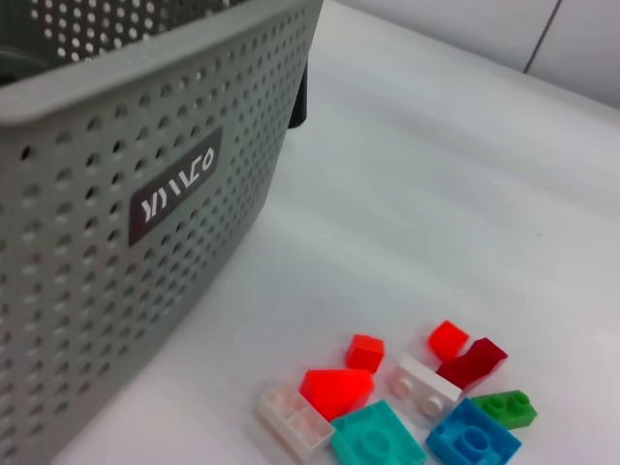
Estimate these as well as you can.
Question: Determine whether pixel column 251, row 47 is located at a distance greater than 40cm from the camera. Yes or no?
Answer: no

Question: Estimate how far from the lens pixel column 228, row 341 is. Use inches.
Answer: Approximately 11.3in.

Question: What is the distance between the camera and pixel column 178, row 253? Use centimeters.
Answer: Close to 23.0cm.

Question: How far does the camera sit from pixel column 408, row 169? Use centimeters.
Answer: 47.7cm or so.

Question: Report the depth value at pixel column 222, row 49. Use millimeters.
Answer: It's roughly 187mm from the lens.

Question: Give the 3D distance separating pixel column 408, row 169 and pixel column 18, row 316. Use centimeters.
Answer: Roughly 36.8cm.

